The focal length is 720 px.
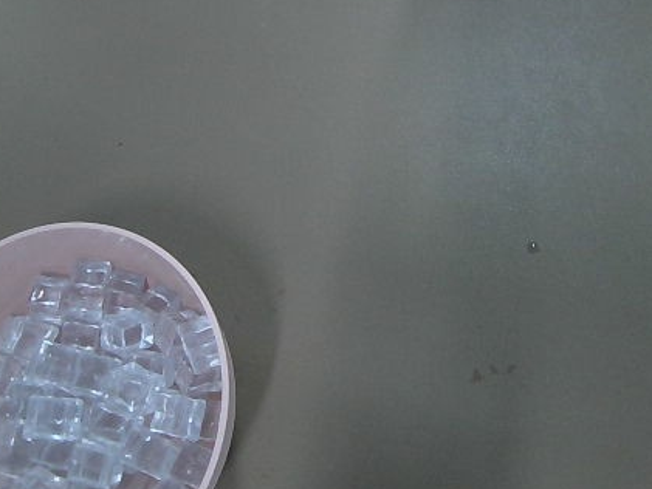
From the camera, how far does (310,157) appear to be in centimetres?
49.8

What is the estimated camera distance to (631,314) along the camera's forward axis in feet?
1.410

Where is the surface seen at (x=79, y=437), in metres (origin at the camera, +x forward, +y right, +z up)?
(0.397, -0.135, -0.105)

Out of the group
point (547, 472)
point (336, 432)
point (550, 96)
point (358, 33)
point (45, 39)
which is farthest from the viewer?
point (45, 39)

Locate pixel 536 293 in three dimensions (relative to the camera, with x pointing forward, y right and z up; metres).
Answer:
(0.444, 0.130, -0.030)

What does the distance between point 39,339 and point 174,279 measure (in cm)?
9.5

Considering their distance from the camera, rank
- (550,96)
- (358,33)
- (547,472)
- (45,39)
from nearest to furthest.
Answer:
(547,472) < (550,96) < (358,33) < (45,39)

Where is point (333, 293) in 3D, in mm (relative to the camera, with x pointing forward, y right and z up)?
(467, 5, -32)

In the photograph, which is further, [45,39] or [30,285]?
[45,39]

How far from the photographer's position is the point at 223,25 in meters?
0.545

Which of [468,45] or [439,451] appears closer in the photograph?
[439,451]

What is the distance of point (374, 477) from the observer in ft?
1.411

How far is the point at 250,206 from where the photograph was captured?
1.627 feet

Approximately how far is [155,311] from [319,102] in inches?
7.46

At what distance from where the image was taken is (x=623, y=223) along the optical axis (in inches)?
17.57

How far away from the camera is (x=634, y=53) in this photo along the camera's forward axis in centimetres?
47.7

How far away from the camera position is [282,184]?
496mm

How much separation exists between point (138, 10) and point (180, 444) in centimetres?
34.8

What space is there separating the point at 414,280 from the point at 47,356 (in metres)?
0.227

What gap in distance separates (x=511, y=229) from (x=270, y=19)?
24.3 cm

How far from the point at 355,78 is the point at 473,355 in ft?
0.694

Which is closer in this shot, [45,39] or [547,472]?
[547,472]

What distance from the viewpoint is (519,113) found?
480mm
